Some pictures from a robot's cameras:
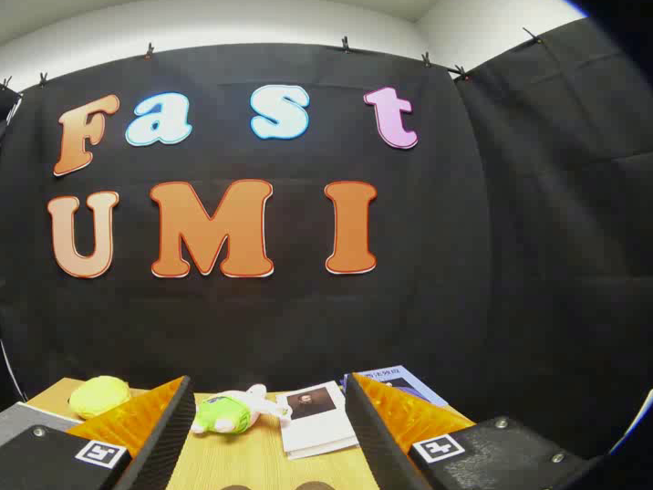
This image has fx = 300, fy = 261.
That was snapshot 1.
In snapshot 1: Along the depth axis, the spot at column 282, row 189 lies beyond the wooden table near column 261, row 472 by 46.2 cm.
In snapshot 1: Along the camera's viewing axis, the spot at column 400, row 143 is 93.8 cm out.
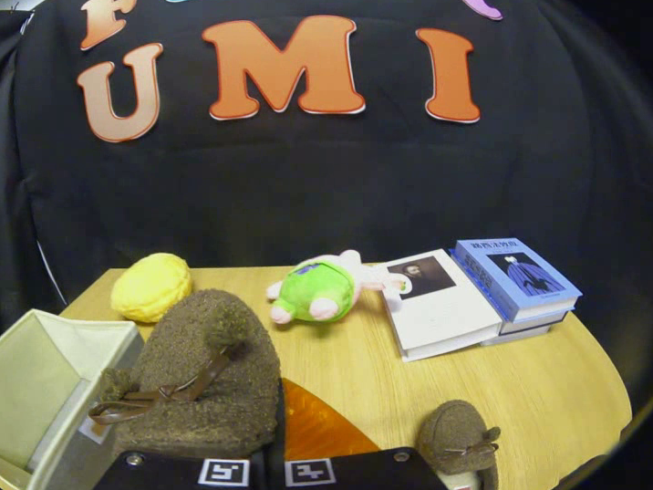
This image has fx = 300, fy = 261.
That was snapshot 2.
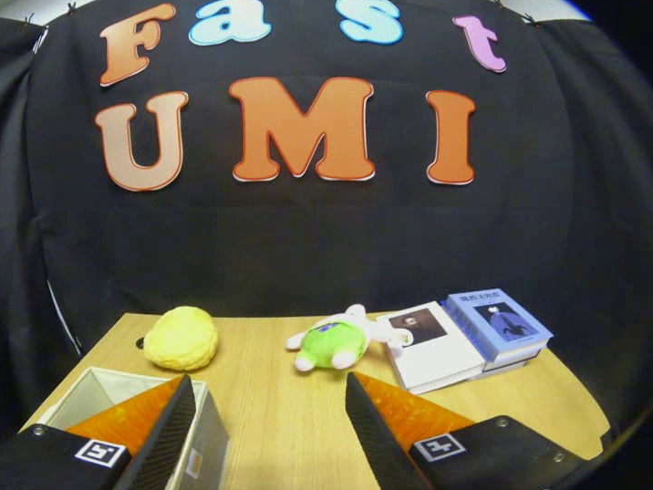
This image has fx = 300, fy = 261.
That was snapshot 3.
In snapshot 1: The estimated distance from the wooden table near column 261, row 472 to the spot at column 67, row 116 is 140.6 cm.
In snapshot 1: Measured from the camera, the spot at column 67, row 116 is 70.9 cm away.
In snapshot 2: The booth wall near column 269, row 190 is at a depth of 71.1 cm.
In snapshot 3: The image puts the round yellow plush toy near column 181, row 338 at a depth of 50.5 cm.
